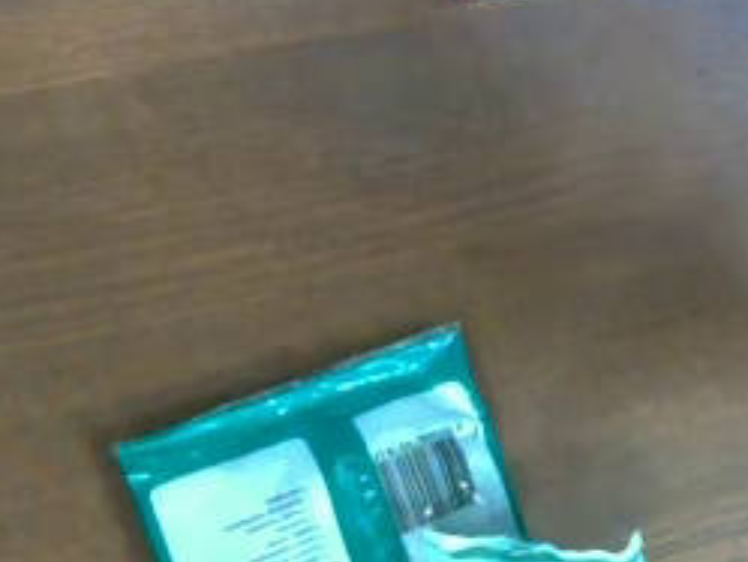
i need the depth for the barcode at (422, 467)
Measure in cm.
36.7 centimetres

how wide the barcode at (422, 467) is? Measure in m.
0.032 metres

